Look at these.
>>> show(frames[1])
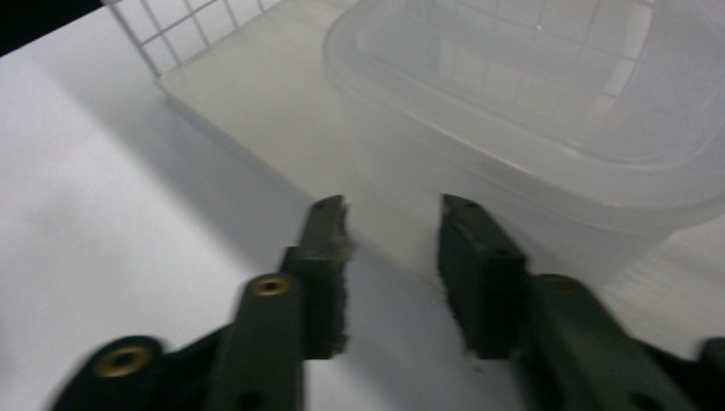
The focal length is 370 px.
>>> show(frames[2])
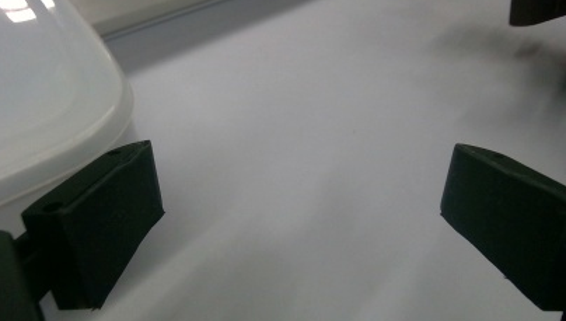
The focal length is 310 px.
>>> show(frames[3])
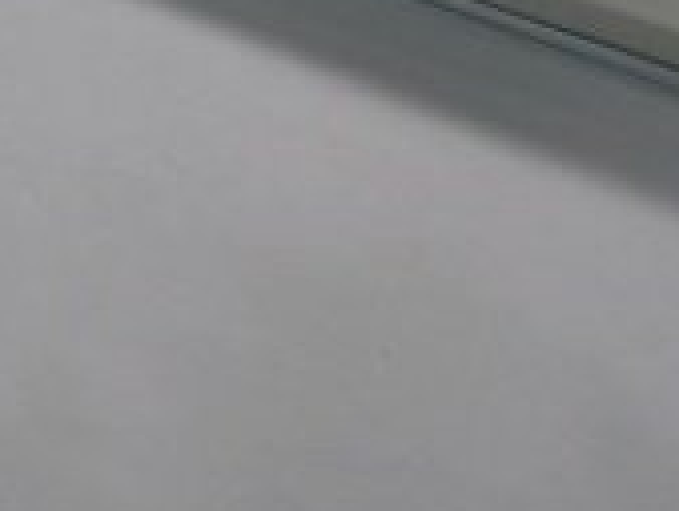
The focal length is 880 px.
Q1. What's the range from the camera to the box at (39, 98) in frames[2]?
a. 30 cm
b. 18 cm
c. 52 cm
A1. b.

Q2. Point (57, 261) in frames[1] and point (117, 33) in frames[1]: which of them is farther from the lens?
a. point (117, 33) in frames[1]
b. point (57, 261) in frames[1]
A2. a.

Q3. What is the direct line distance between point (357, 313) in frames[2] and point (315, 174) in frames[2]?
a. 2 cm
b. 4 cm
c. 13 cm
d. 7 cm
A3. d.

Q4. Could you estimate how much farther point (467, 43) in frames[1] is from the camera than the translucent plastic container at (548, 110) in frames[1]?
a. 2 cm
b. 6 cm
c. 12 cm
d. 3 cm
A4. d.

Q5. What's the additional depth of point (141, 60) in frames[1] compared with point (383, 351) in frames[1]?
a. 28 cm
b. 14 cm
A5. b.

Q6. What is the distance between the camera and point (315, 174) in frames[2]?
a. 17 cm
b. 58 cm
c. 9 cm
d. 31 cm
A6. a.

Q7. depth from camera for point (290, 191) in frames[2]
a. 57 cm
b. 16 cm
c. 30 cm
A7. b.

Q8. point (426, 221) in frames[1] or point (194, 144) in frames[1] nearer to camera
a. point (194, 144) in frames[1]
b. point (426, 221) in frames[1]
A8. b.

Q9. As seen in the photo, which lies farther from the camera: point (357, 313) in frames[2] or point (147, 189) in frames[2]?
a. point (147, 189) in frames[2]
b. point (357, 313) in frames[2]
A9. b.

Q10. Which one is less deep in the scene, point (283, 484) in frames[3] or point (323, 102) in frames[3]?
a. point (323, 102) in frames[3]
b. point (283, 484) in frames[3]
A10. b.

